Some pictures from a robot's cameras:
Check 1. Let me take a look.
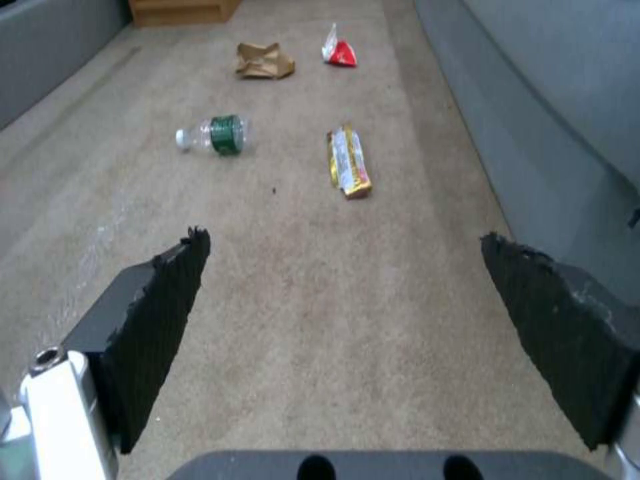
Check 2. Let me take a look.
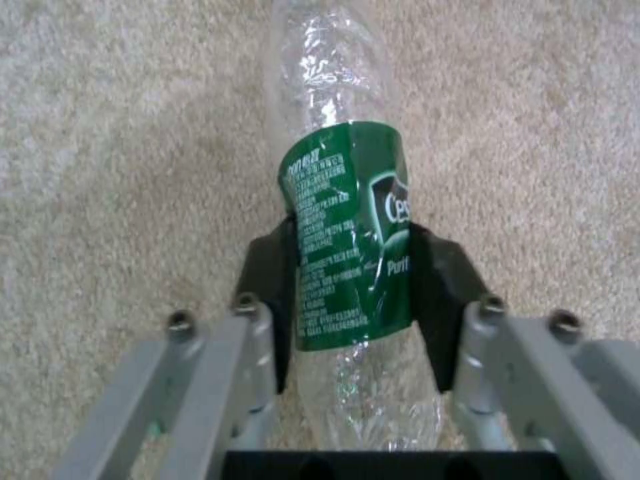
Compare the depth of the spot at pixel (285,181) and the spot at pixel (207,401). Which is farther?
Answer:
The spot at pixel (285,181)
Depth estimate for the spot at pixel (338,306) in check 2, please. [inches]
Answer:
Approximately 4.6 inches
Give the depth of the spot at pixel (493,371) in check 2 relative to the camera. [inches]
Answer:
Approximately 3.3 inches
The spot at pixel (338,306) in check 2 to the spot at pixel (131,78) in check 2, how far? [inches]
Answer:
Approximately 5.4 inches
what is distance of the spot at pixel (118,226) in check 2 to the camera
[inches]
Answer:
Approximately 5.9 inches
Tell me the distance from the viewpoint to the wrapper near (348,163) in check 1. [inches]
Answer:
Approximately 26.1 inches
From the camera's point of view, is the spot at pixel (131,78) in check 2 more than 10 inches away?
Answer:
No
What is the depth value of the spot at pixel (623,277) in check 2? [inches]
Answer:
Approximately 7.3 inches
